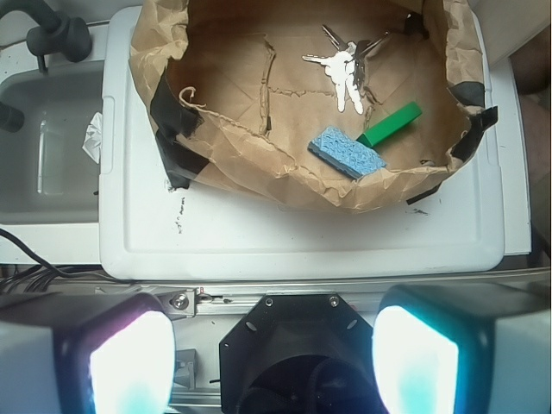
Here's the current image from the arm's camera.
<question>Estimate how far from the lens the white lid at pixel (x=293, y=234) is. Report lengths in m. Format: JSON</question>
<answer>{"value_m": 0.273}</answer>
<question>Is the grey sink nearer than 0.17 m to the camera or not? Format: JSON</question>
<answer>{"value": false}</answer>
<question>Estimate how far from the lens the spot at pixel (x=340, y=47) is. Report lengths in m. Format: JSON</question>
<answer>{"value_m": 0.285}</answer>
